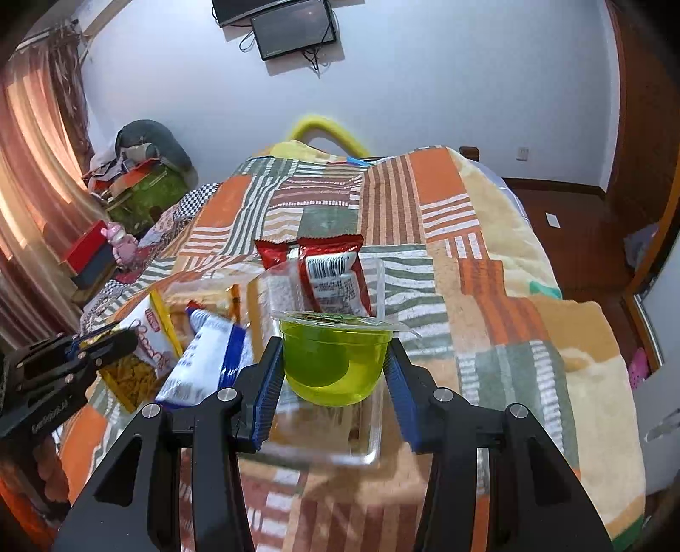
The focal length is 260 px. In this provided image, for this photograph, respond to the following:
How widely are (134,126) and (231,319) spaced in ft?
5.960

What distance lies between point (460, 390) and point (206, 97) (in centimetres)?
173.5

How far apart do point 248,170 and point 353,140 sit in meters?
0.879

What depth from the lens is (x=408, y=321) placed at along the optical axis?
9.45 inches

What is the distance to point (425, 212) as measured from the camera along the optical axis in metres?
0.461

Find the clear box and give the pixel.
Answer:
(374,450)

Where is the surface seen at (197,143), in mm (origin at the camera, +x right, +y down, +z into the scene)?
(-867, -891, 1359)

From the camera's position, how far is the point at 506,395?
0.159m

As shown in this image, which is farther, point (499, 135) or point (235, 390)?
point (499, 135)

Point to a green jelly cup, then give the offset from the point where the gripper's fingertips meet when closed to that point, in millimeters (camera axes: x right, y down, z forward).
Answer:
[335, 361], offset (0, -4, -26)

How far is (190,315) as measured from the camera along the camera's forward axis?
0.191 metres

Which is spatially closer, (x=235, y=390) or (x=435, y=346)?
(x=235, y=390)

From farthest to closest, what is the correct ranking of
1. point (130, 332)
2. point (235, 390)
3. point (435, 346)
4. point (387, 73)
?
point (387, 73)
point (435, 346)
point (130, 332)
point (235, 390)

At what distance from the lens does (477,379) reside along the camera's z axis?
0.178 meters

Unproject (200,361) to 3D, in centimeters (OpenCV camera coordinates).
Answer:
(-8.4, 5.1, 14.7)

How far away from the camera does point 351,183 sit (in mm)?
567

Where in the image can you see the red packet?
(332, 276)

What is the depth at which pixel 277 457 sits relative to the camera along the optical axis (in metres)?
0.177

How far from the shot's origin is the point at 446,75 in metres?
0.952

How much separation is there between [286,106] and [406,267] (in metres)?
1.338
